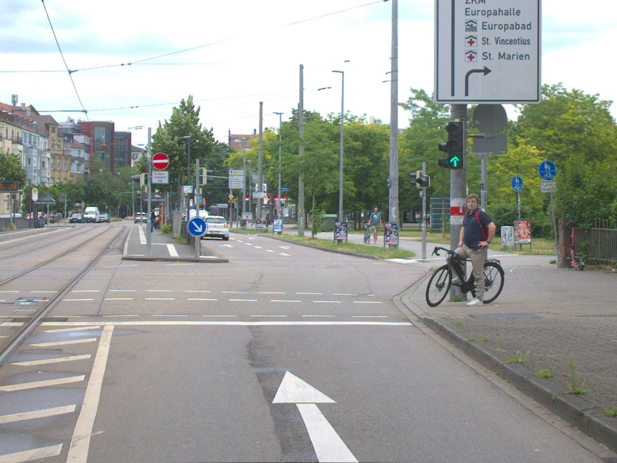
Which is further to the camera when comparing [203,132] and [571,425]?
[203,132]

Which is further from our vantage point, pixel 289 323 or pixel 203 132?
pixel 203 132

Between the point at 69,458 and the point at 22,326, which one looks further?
the point at 22,326

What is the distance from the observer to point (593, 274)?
94.9 ft

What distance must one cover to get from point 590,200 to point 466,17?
1154 centimetres

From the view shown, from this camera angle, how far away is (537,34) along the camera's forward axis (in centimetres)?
2234

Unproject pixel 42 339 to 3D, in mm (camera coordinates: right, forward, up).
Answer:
(-3040, 15079, -1224)

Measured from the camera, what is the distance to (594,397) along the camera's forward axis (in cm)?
982

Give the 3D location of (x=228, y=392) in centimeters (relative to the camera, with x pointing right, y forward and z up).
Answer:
(-65, 1063, -129)

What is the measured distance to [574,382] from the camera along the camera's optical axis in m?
10.6

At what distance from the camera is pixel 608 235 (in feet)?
106

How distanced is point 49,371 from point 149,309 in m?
7.28

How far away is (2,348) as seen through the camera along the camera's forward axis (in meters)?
13.9

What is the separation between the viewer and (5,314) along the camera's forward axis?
709 inches

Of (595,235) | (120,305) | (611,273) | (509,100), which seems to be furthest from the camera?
(595,235)

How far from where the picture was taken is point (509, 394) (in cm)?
1088

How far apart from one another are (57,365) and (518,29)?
1252 centimetres

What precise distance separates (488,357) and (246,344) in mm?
2753

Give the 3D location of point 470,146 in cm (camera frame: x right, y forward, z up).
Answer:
(932, 7609, 488)

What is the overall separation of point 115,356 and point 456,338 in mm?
4211

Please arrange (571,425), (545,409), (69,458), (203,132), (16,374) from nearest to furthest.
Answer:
1. (69,458)
2. (571,425)
3. (545,409)
4. (16,374)
5. (203,132)

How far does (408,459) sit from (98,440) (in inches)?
79.9

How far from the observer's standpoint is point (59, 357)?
42.6 feet
